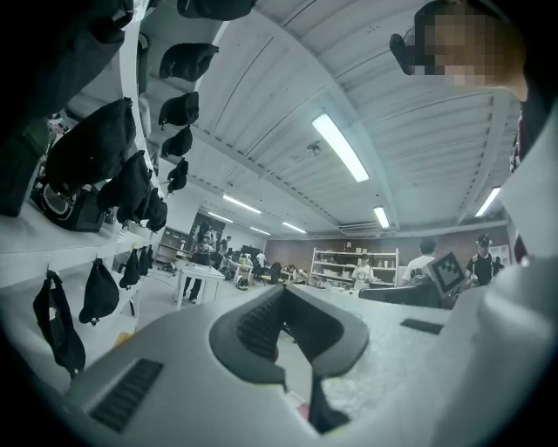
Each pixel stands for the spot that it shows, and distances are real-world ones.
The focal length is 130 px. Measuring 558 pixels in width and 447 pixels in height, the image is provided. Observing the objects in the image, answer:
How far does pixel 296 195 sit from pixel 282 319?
10.401 feet

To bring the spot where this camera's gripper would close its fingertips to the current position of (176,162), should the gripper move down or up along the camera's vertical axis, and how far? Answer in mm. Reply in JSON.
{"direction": "up", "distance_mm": 607}

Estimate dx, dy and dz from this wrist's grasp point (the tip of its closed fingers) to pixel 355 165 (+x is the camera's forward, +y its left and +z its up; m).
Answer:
(1.423, -0.977, 0.787)

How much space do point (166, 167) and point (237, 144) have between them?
260.1 cm

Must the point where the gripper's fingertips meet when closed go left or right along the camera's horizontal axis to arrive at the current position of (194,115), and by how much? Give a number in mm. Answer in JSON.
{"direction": "left", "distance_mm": 414}

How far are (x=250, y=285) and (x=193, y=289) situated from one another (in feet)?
8.100

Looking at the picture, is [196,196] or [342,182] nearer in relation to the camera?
[342,182]

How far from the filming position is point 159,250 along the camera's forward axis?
10.567 ft

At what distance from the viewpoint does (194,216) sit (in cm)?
401.9

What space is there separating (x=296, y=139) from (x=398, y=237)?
4.274 metres

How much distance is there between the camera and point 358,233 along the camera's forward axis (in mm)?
4129

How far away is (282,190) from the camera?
2.920 meters

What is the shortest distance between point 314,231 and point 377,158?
3.940 m

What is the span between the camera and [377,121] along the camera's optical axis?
3.759 ft

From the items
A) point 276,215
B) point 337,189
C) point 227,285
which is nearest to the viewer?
point 337,189

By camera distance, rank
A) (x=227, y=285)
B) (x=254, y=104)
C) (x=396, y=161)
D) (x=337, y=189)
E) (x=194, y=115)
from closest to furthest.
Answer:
(x=194, y=115), (x=254, y=104), (x=396, y=161), (x=337, y=189), (x=227, y=285)

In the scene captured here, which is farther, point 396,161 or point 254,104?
point 396,161

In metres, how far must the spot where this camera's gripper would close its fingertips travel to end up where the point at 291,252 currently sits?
5.080

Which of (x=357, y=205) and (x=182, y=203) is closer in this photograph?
(x=357, y=205)

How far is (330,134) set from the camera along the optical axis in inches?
48.25

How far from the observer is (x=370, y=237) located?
3966 millimetres

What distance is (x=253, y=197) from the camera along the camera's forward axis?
396.3cm

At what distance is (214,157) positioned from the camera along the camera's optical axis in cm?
245.6

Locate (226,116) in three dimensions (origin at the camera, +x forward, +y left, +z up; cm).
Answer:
(154.4, 79.6, 152.3)

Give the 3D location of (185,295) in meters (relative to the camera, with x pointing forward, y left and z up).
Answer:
(1.982, 1.817, -1.424)

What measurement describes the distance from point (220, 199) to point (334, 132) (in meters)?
4.125

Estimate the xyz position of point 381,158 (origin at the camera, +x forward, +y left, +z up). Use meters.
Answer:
(1.623, -1.547, 0.960)
